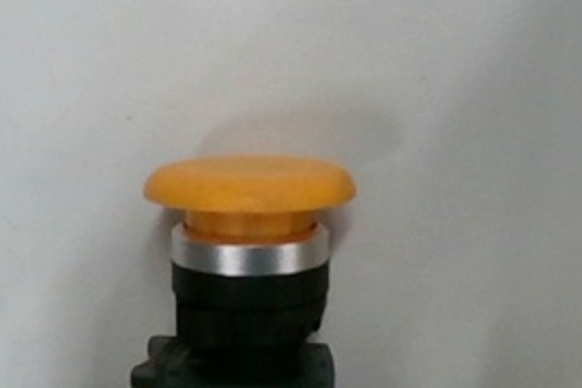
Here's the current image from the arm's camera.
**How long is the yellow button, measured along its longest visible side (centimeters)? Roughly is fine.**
Around 4 centimeters, longest side.

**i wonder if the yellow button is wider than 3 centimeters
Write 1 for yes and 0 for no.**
0

